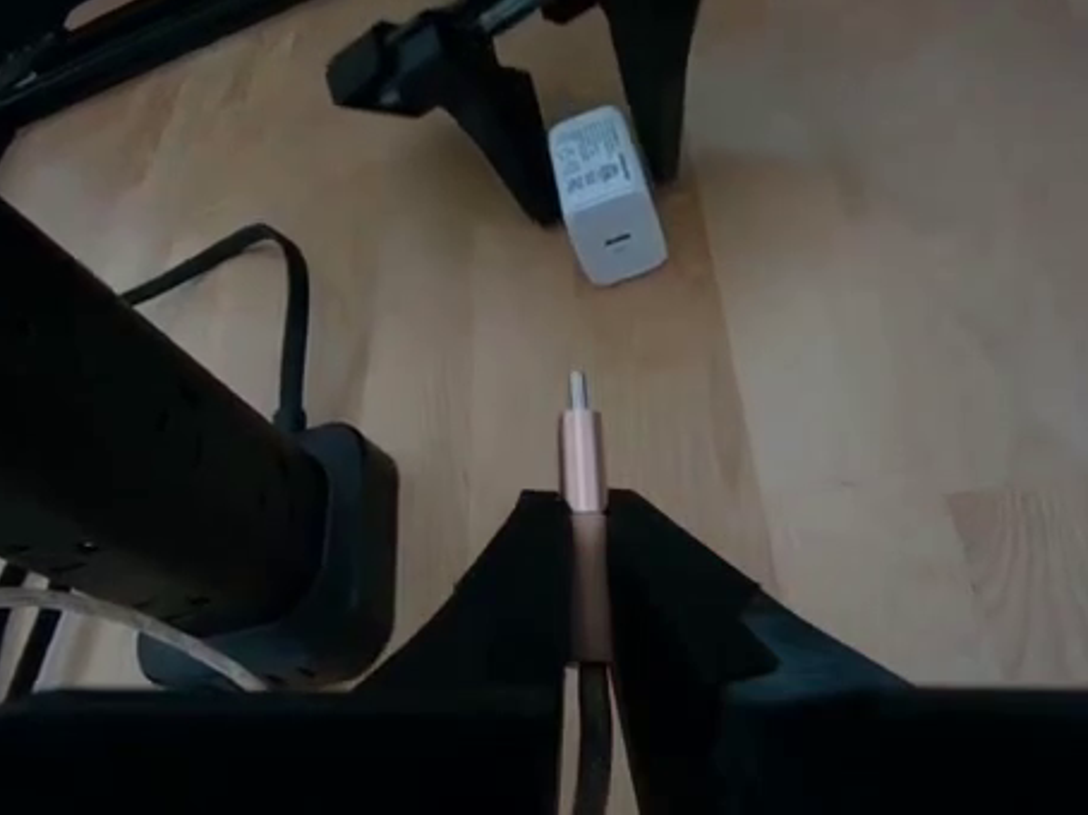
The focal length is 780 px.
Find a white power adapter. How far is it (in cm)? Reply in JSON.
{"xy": [600, 176], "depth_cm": 24.7}
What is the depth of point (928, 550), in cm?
18.8
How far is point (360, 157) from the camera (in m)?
0.38
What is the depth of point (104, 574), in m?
0.19
